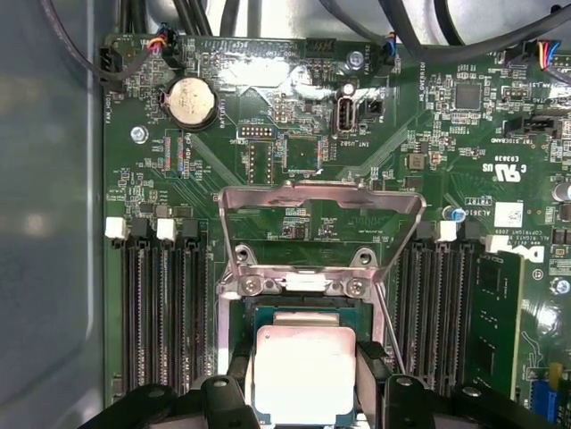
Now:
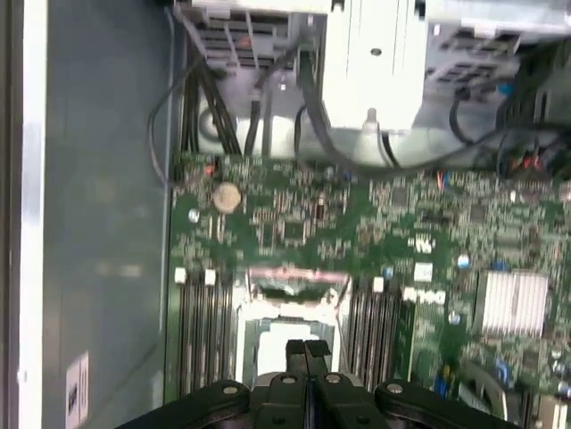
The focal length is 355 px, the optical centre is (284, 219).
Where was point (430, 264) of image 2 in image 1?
[519, 202]
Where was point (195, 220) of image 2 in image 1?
[143, 142]
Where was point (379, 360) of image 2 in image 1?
[447, 356]
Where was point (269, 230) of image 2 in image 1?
[263, 154]
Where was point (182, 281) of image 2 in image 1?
[119, 235]
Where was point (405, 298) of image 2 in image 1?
[493, 250]
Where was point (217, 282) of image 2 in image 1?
[179, 241]
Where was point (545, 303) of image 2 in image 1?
out of view
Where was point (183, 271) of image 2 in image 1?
[120, 220]
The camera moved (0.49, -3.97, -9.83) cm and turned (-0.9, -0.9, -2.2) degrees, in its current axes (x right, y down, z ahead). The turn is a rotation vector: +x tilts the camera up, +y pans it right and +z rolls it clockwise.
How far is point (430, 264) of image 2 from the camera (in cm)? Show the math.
Match in image 1: (519, 202)
Lens distortion: small
With the camera's turn undone = (519, 202) rotated by (0.9, 0.9, 2.2) degrees = (528, 205)
Parallax in x = 528 - 430 = 98 px
Pixels from centre = 528 - 284 = 244 px
Depth = (focal length × move right - pixels from centre × move ahead) / parallax = (355 × 0.49 - 244 × (-9.83)) / 98 = (173.95 - (-2398.52)) / 98 = 2572.47 / 98 = 26.2 cm
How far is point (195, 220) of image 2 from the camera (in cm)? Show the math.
Match in image 1: (143, 142)
Lens distortion: small
With the camera's turn undone = (143, 142) rotated by (0.9, 0.9, 2.2) degrees = (152, 131)
Parallax in y = 131 - 220 = -89 px
Pixels from centre = 131 - 219 = -88 px
Depth = (focal length × move down - pixels from centre × move ahead) / parallax = (355 × (-3.97) - (-88) × (-9.83)) / (-89) = (-1409.35 - 865.04) / (-89) = -2274.39 / (-89) = 25.6 cm
